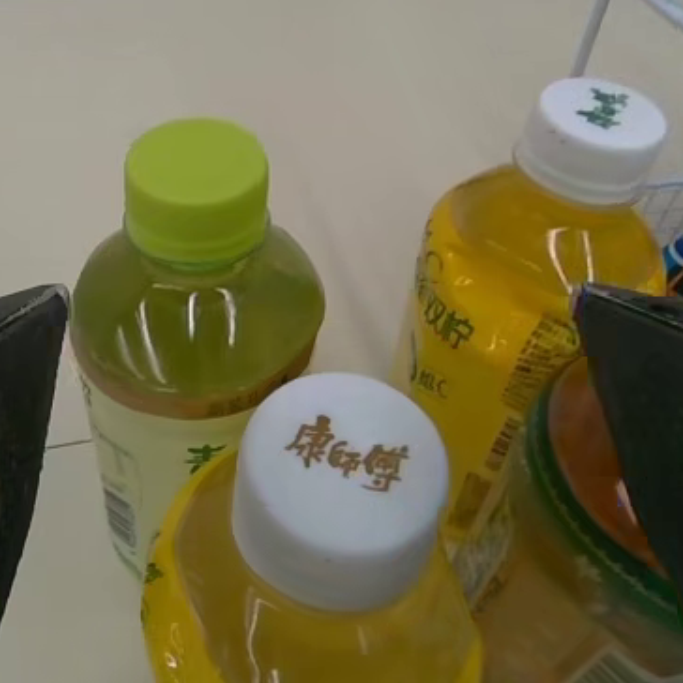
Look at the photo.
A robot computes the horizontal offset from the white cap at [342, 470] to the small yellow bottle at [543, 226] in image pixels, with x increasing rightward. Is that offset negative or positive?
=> positive
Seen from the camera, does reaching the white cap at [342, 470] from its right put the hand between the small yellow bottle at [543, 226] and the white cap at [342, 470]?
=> yes
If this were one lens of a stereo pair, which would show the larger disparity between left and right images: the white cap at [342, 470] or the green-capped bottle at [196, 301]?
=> the white cap
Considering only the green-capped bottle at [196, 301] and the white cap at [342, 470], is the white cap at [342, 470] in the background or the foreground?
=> the foreground
